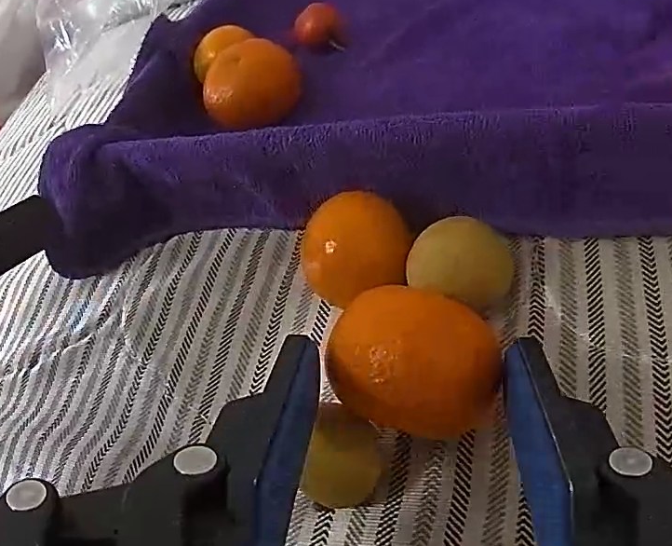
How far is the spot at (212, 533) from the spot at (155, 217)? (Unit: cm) They're about 16.4 cm apart.
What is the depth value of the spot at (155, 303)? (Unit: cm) It's roughly 20.4 cm from the lens.
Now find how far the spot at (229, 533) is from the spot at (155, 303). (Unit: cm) About 14.0 cm, straight-line.
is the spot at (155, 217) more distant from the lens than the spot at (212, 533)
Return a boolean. True
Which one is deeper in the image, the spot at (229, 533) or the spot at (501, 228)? I'd go with the spot at (501, 228).
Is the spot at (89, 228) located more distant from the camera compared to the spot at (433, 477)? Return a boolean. True
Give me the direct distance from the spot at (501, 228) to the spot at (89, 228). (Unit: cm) Looks like 15.8 cm.
